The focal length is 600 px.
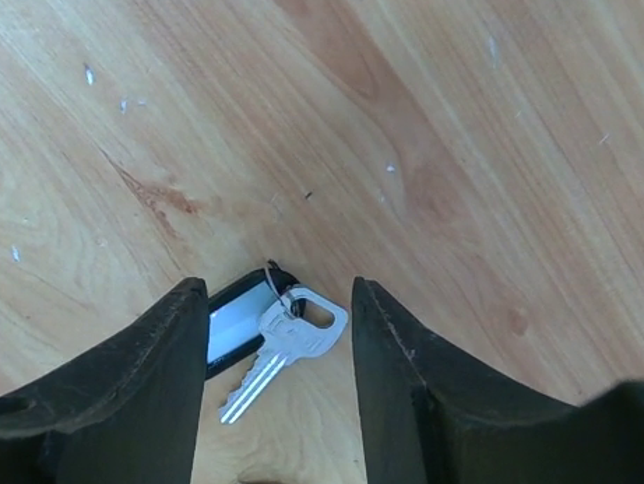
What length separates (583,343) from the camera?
0.630 feet

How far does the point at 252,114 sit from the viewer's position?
0.510 ft

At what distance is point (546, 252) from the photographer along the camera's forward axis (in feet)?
0.589

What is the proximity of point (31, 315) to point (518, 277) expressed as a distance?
0.468 feet

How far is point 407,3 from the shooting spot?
15.1cm

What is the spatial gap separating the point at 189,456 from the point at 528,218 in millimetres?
113

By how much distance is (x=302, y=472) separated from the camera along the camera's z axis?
0.197 m

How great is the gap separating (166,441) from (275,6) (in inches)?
4.11

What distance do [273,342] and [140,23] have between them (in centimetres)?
9.4

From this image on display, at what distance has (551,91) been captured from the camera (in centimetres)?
16.3

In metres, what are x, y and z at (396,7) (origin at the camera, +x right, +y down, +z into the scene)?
(0.018, -0.059, 0.151)

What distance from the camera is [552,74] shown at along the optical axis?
0.530ft

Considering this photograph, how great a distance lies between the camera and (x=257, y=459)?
0.194 m

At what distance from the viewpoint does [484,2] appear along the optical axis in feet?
0.501

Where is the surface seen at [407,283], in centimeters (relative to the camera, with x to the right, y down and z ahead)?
(2.5, 1.2, 17.8)

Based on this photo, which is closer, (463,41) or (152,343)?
(152,343)

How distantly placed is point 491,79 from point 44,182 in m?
0.122

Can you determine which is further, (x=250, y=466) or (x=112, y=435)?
(x=250, y=466)

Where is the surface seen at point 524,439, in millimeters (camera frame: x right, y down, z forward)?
(15, 14, 45)

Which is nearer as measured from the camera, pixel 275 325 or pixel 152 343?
pixel 152 343

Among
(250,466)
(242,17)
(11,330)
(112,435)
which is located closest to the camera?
(112,435)

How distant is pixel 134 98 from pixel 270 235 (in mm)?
52

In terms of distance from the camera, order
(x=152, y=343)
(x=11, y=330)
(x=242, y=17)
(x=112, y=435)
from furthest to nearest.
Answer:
1. (x=11, y=330)
2. (x=242, y=17)
3. (x=152, y=343)
4. (x=112, y=435)
